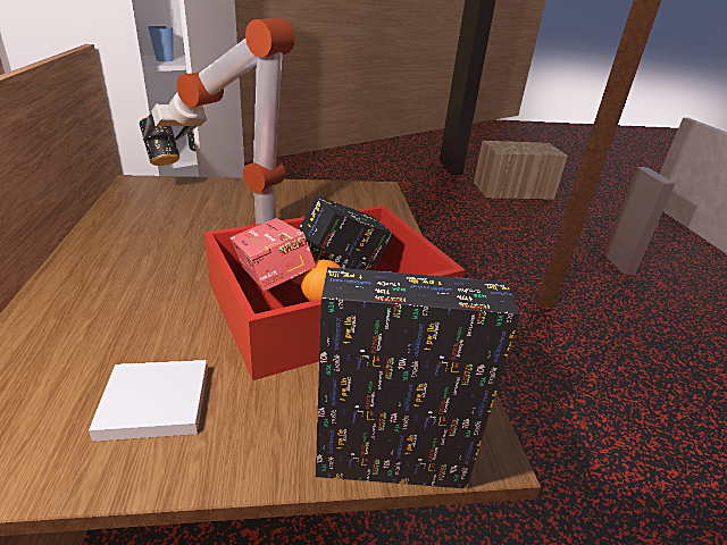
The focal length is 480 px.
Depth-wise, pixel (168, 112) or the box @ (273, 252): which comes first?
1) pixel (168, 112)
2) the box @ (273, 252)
2
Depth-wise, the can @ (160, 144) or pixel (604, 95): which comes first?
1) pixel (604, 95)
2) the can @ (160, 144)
2
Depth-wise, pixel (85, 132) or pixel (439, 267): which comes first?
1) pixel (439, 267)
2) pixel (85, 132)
1
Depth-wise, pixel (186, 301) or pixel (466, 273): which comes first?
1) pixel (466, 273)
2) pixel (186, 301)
2
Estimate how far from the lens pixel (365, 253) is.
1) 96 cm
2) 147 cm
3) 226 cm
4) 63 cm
1
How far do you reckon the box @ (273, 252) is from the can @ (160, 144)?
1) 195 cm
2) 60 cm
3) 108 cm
2
